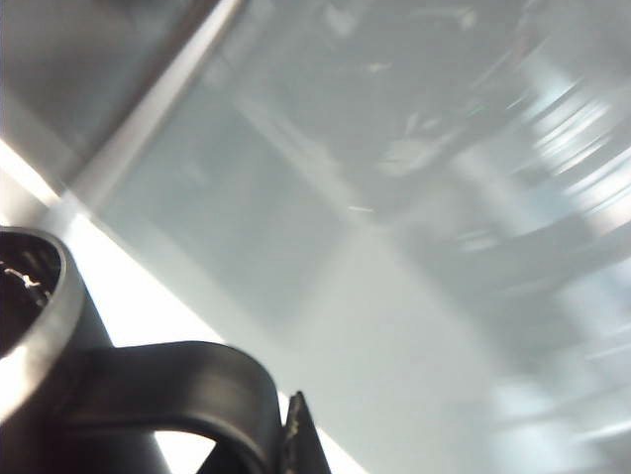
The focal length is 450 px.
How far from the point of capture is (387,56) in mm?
374

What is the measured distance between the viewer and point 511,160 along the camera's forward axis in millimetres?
390

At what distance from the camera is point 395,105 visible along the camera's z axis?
15.41 inches

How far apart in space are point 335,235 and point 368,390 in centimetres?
20.0

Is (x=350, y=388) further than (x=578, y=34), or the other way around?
(x=350, y=388)

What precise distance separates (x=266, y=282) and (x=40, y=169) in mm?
254

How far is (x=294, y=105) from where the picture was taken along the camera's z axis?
16.13 inches

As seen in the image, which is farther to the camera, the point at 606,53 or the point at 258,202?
the point at 258,202

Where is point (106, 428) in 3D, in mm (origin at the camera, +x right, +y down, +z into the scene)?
(-32, 29, 69)

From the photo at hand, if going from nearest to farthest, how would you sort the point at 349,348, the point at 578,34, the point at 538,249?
1. the point at 578,34
2. the point at 538,249
3. the point at 349,348

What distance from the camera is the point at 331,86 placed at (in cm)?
39.5

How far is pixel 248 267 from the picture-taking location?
507mm

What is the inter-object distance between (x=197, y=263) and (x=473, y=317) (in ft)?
1.01

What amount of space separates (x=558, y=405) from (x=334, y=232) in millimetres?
301

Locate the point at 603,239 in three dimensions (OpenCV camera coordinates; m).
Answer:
(0.255, 0.002, 0.398)

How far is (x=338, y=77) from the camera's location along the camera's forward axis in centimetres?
39.0

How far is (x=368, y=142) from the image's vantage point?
41.1cm

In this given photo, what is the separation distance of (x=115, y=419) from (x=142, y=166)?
444mm

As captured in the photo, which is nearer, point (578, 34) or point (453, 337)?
point (578, 34)

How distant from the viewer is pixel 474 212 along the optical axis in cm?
41.7

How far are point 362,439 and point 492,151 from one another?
0.39 m

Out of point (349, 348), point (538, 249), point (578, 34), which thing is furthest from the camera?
point (349, 348)

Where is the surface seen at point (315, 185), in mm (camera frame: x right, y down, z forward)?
(0, -50, 442)
